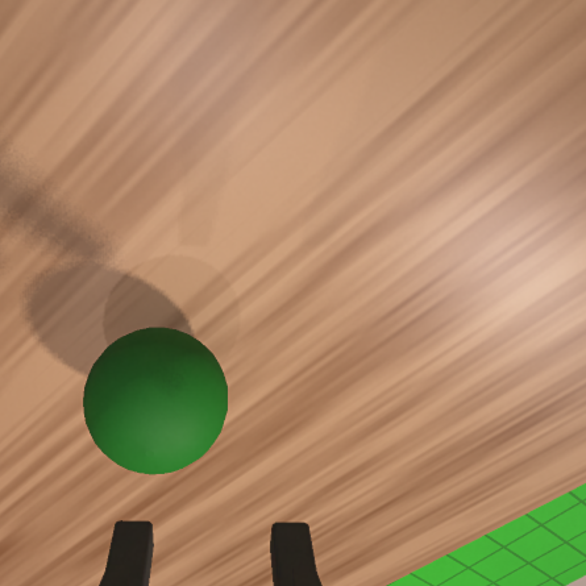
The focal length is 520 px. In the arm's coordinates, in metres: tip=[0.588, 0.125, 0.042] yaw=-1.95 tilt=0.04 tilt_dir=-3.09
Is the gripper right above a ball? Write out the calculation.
Ball: at (156, 400)
Going straight down, the gripper lands at: (211, 420)
Error right in the picture ≈ -0.013 m
Error up in the picture ≈ 0.009 m
Picture right, in the arm's axes = (cos(yaw), sin(yaw)) = (cos(-1.95), sin(-1.95)) = (-0.370, -0.929)
Picture up, in the arm's axes = (-sin(yaw), cos(yaw)) = (0.929, -0.370)
Move = error right × picture right + error up × picture up = -0.013 × (-0.370, -0.929) + 0.009 × (0.929, -0.370) = (0.013, 0.009) m
Target = tip + move = (0.588, 0.125) + (0.013, 0.009) = (0.601, 0.134) m
Distance to move = √(0.013² + 0.009²) = 0.016 m
Lined up (within 0.02 m)? 0.016 < 0.02, so yes
